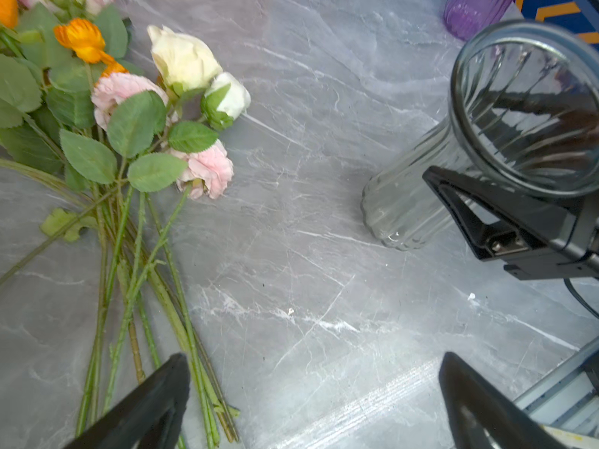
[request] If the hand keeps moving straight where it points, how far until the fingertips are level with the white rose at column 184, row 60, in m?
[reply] 0.265
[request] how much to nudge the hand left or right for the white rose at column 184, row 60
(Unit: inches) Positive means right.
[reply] -5.8
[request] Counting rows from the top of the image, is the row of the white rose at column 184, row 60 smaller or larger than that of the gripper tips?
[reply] smaller
